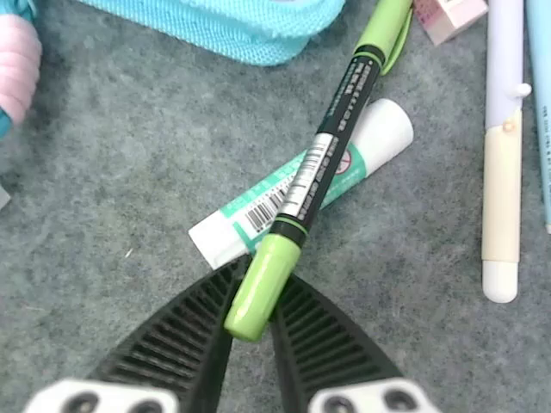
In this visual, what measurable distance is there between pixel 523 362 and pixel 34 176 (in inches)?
7.36

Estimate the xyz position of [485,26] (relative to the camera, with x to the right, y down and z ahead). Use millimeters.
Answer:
(81, -72, 155)

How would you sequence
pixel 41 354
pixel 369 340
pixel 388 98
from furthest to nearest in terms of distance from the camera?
pixel 388 98 → pixel 41 354 → pixel 369 340

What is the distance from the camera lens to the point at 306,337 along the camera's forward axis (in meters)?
0.096

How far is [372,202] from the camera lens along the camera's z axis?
0.144 metres

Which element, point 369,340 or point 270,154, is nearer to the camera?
point 369,340

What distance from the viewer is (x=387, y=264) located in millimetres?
142

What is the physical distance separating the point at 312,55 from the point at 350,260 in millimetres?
78

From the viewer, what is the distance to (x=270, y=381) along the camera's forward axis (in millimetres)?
133

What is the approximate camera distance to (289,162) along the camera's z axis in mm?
132

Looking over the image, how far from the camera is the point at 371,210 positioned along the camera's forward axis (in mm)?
144

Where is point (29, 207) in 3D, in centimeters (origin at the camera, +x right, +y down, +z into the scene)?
(-8.5, 0.0, 13.0)

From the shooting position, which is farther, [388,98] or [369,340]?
[388,98]

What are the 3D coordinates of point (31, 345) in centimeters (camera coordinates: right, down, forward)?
(-8.2, 4.5, 12.7)

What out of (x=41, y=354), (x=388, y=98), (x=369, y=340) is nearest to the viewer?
(x=369, y=340)

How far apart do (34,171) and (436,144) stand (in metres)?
0.145

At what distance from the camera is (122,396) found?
2.80 inches

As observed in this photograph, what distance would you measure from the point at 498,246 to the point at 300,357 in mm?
90

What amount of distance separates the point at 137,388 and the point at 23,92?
0.333 feet

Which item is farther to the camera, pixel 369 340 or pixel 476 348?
pixel 476 348

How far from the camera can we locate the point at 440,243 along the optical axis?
0.145 m

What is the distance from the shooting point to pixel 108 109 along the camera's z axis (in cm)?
13.6

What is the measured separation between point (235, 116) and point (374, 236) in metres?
0.067
